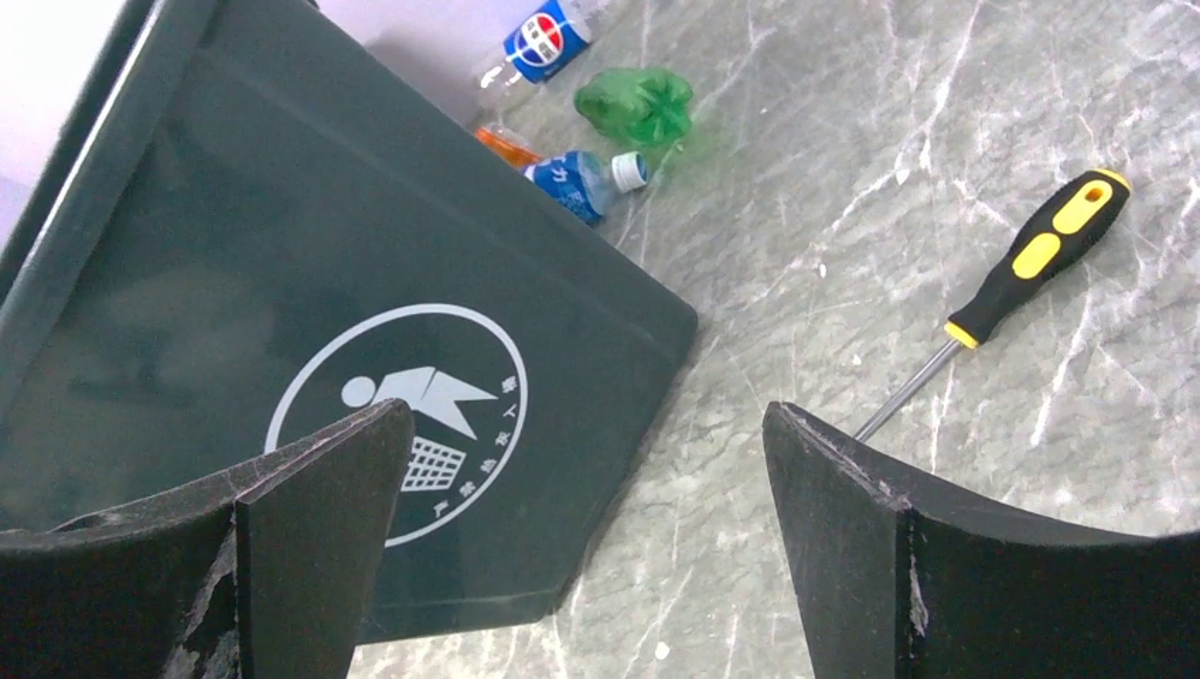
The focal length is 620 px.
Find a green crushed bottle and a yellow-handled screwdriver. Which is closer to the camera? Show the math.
Green crushed bottle: pixel (637, 106), depth ≈ 47.3 cm
Yellow-handled screwdriver: pixel (1037, 258), depth ≈ 29.8 cm
Compare the depths: 29.8 < 47.3
Answer: yellow-handled screwdriver
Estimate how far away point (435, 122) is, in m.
0.26
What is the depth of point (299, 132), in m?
0.22
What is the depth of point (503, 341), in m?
0.31
